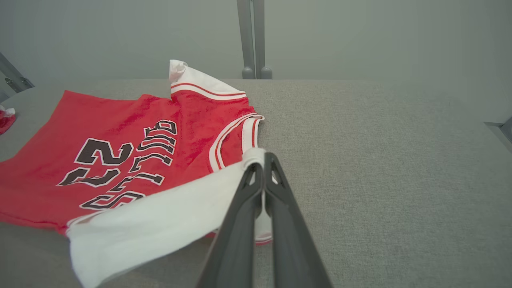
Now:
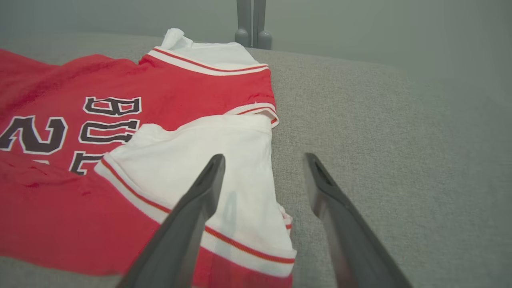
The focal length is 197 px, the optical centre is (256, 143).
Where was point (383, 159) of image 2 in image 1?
[359, 138]
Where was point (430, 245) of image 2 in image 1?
[397, 186]
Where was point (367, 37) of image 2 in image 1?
[348, 62]
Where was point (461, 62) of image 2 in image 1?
[431, 71]
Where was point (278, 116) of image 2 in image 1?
[284, 119]
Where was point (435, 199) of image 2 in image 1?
[399, 159]
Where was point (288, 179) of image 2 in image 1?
[295, 154]
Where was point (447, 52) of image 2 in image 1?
[417, 65]
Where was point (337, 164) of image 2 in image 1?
[328, 143]
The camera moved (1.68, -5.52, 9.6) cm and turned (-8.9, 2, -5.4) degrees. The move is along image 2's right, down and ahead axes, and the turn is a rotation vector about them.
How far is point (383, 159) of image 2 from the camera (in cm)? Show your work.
Match in image 1: (359, 138)
Lens distortion: small
Corrected for the turn = (359, 138) rotated by (8.9, -2, 5.4) degrees = (353, 117)
Disparity in y = 117 - 159 = -42 px
Pixels from centre = 117 - 143 = -26 px
Depth = (focal length · move down - pixels from centre · move ahead) / disparity = (197 · (-5.52) - (-26) · 9.6) / (-42) = (-1087.44 - (-249.6)) / (-42) = -837.84 / (-42) = 19.9 cm
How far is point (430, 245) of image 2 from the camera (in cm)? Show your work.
Match in image 1: (397, 186)
Lens distortion: too large to triangulate
Estimated depth ≈ 16.1 cm
